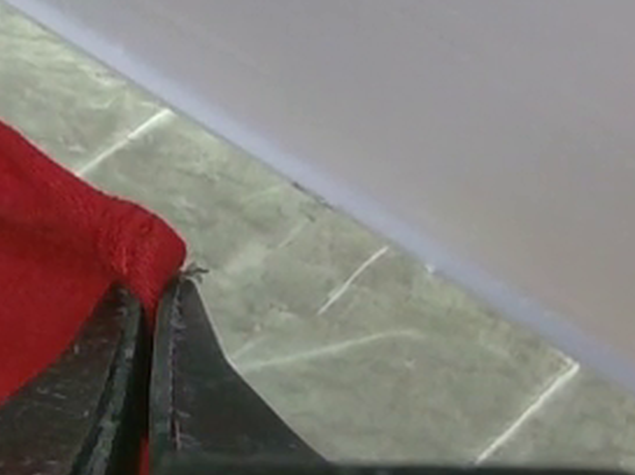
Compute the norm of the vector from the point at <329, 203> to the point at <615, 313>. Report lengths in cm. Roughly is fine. 9cm.
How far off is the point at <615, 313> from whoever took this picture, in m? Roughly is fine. 0.28m.
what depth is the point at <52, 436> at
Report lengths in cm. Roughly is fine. 8cm.
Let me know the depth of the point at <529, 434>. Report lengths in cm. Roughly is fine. 29cm.
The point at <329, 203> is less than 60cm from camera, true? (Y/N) Y.
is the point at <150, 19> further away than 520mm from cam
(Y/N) N.
